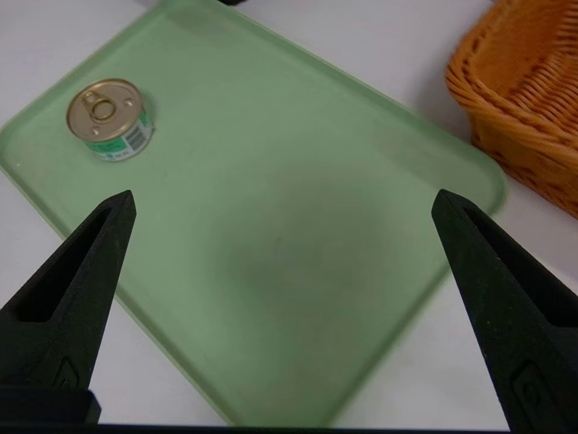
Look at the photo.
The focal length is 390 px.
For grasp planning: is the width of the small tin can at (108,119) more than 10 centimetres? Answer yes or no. No.
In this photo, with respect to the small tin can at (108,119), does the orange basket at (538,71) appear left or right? Right.
